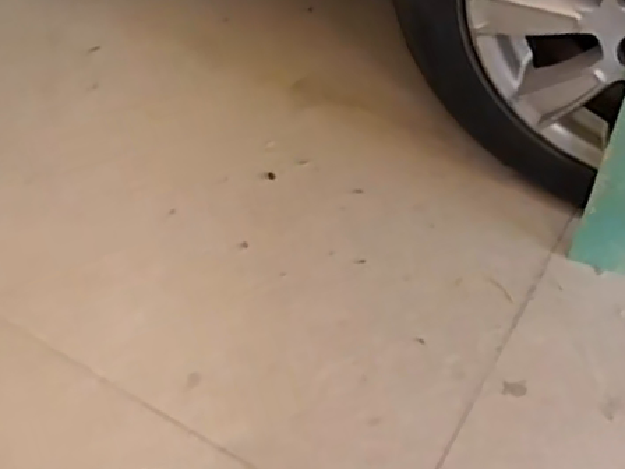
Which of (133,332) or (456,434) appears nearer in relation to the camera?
(456,434)

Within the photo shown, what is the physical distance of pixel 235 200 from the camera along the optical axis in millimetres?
1112

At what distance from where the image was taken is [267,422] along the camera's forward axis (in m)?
0.94

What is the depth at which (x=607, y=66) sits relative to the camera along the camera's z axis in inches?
33.45

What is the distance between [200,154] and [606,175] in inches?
22.40

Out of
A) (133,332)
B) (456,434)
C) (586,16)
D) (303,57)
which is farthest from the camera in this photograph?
(303,57)

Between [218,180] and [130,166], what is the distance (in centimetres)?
13.5

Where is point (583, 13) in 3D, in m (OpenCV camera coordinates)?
(0.284, -0.230, 0.800)

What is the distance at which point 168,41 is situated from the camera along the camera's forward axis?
1.28 metres

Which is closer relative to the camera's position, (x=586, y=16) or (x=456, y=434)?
(x=586, y=16)

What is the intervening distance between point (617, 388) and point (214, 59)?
0.76m

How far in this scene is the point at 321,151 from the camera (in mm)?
1134

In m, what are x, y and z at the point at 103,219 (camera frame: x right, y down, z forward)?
(-0.283, -0.019, 1.124)

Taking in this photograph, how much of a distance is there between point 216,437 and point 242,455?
0.124 ft

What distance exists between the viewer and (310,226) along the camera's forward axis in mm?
1073

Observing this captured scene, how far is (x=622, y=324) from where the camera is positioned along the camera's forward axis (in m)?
0.97

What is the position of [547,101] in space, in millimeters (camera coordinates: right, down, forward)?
(286, -161, 929)

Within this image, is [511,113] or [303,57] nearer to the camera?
[511,113]

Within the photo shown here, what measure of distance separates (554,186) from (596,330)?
0.20 m

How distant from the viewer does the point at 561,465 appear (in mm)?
866

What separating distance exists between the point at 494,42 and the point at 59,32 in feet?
2.45

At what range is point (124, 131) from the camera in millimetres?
1212

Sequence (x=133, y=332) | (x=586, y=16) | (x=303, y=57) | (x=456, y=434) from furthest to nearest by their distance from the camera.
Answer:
1. (x=303, y=57)
2. (x=133, y=332)
3. (x=456, y=434)
4. (x=586, y=16)
